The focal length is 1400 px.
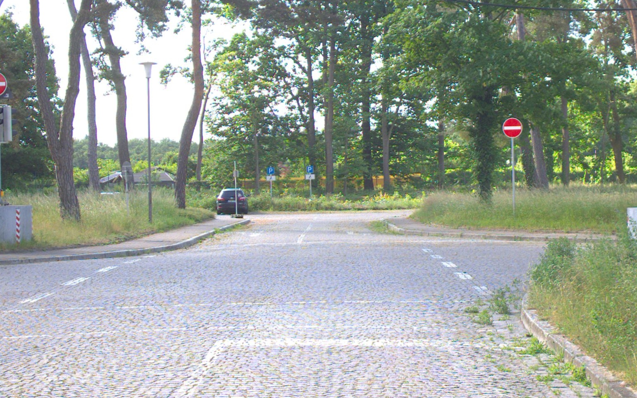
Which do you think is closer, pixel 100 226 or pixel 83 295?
pixel 83 295

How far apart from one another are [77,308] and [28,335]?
2.86m

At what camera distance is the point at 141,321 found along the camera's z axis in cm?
1573

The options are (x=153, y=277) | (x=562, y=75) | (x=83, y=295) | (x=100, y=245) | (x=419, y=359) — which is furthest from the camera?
(x=562, y=75)

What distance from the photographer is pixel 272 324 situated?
15070 millimetres

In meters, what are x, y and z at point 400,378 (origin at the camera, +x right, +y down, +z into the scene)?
(0.65, 1.40, 10.98)

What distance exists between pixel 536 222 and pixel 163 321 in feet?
87.5

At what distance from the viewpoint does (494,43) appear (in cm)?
4386

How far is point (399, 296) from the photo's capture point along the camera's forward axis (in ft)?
60.8

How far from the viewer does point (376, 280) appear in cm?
2143

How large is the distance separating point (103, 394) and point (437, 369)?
2.86 metres

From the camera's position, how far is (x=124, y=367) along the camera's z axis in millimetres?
11800

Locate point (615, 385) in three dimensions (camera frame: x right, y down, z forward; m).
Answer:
(2.18, 1.36, 10.26)

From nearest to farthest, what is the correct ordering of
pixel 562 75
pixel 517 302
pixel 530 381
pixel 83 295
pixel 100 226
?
1. pixel 530 381
2. pixel 517 302
3. pixel 83 295
4. pixel 100 226
5. pixel 562 75

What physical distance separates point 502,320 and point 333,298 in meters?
3.36

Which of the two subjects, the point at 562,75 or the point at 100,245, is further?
the point at 562,75

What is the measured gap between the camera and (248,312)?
16590 millimetres

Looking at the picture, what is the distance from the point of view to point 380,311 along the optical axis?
16480mm

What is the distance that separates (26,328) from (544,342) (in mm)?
5848

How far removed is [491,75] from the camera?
43.4 m

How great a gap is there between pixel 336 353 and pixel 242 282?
350 inches

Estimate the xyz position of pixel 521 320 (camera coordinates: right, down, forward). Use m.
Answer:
(2.26, 1.35, 15.62)

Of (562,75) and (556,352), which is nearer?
(556,352)
